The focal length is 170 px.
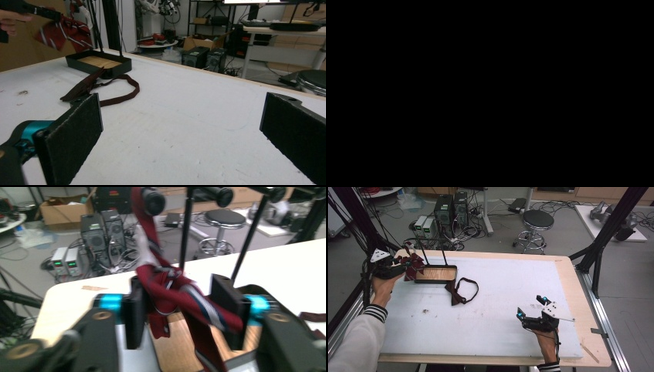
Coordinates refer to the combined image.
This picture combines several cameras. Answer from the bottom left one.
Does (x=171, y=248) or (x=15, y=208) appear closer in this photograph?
(x=171, y=248)

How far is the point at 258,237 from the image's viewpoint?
1.930 meters

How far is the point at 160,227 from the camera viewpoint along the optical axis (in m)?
2.137

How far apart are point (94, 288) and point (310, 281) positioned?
1.432 feet

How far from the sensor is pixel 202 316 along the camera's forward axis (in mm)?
78

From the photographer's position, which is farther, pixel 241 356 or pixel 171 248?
pixel 171 248

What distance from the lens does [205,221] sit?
1.274 m

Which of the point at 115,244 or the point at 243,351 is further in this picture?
the point at 115,244

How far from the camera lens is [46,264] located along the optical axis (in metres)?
1.488

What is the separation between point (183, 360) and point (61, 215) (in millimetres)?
2271

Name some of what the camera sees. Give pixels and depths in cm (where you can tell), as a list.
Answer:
- black knob (154, 200): 9.7 cm
- tie (175, 291)

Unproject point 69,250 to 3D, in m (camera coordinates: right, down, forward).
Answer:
(-0.788, -0.241, 1.397)

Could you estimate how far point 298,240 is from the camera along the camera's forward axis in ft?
4.120

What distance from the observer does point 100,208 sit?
7.829ft

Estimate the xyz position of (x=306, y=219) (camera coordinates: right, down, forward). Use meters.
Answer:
(1.022, -0.422, 1.176)

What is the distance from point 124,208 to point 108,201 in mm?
244

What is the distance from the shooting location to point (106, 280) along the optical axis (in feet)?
1.186

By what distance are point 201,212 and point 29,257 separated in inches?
91.05
